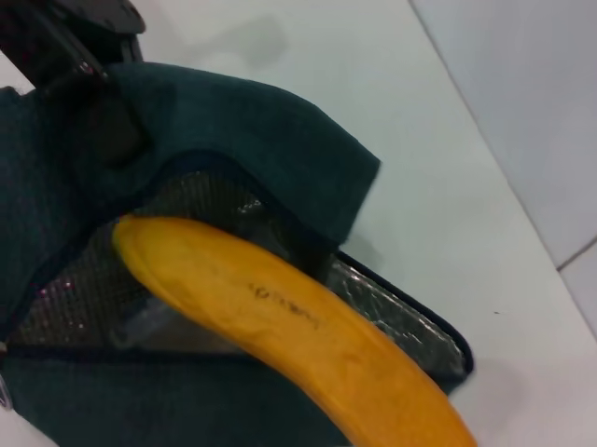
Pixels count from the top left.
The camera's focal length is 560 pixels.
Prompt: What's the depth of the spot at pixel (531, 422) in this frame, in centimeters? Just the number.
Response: 40.8

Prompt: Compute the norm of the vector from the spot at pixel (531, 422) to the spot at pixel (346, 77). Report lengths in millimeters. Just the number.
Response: 333

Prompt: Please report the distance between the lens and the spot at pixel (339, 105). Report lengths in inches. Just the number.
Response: 20.4

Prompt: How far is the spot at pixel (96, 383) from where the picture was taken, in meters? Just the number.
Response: 0.261

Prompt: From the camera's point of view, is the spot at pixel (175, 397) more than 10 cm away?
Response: Yes

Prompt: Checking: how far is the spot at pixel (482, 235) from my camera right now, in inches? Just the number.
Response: 18.8

